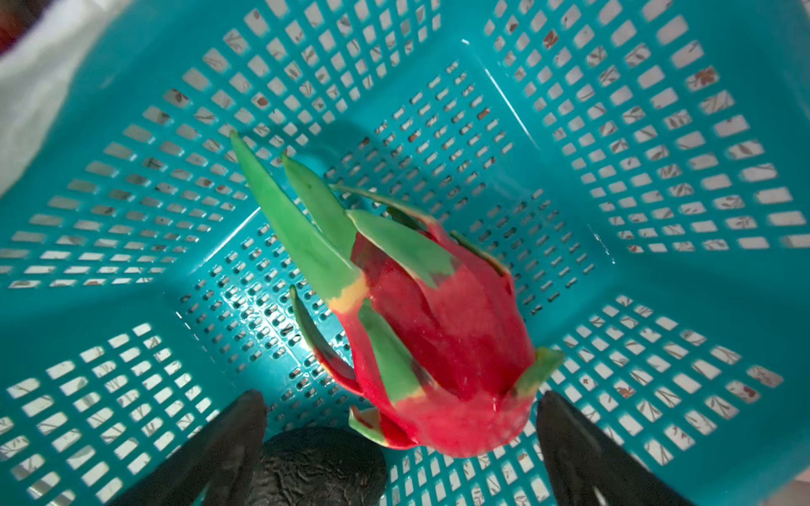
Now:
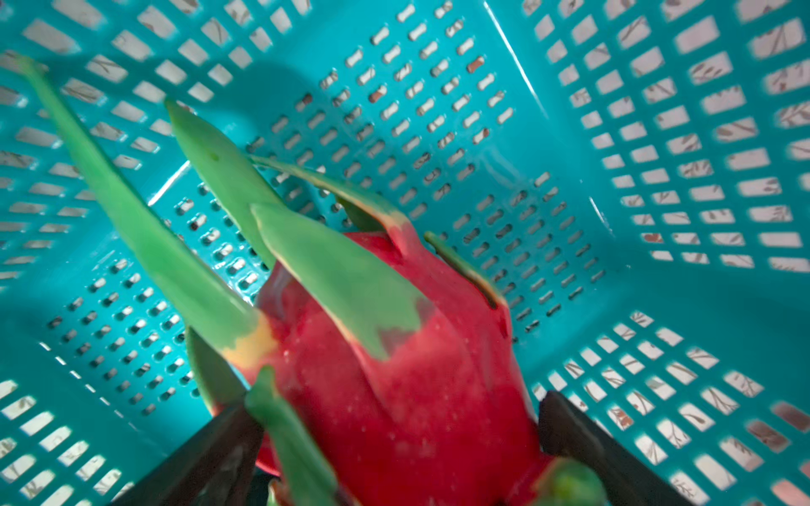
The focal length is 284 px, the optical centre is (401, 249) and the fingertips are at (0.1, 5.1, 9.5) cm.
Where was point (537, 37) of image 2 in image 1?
[525, 95]
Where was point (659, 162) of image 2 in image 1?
[617, 176]
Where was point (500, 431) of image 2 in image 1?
[507, 345]
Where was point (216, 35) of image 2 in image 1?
[318, 105]
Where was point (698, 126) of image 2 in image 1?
[635, 150]
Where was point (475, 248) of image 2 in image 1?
[488, 246]
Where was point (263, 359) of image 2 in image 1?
[358, 301]
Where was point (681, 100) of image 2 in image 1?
[621, 135]
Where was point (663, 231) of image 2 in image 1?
[632, 229]
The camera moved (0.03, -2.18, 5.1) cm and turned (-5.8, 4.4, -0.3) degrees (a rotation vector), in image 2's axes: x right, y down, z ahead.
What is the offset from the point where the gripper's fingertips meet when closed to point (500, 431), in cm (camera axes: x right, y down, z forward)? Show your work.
Match in image 1: (507, 345)
Lens distortion: small
With the camera's turn undone = (507, 345) rotated by (5.8, -4.4, 0.3) degrees = (480, 312)
Parallax in y = 312 - 431 = -119 px
Pixels from centre = 312 - 249 = 63 px
Depth = (focal length * move down - pixels from centre * move ahead) / parallax = (284 * (-2.18) - 63 * 5.1) / (-119) = (-619.12 - 321.3) / (-119) = -940.42 / (-119) = 7.9 cm
Right of the camera: about 2.8 cm
Down from the camera: about 4.7 cm
Offset = (right, down, depth) - fingertips = (2.8, 4.7, 7.9) - (0.1, 5.1, 9.5) = (2.7, -0.4, -1.6) cm
Between the fingers? maybe
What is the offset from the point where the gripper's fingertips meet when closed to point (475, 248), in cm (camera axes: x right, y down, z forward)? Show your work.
Match in image 1: (488, 246)
Lens distortion: small
With the camera's turn undone = (488, 246) rotated by (5.8, -4.4, 0.3) degrees = (465, 218)
Parallax in y = 218 - 248 = -30 px
Pixels from centre = 218 - 249 = -31 px
Depth = (focal length * move down - pixels from centre * move ahead) / parallax = (284 * (-2.18) - (-31) * 5.1) / (-30) = (-619.12 - (-158.1)) / (-30) = -461.02 / (-30) = 15.4 cm
Right of the camera = (x - centre x) * depth / focal length = (475 - 401) * 15.4 / 284 = 4.0 cm
Down from the camera = (y - centre y) * depth / focal length = (248 - 249) * 15.4 / 284 = -0.1 cm
Offset = (right, down, depth) - fingertips = (4.0, -0.1, 15.4) - (0.1, 5.1, 9.5) = (3.9, -5.2, 5.9) cm
Between the fingers? no
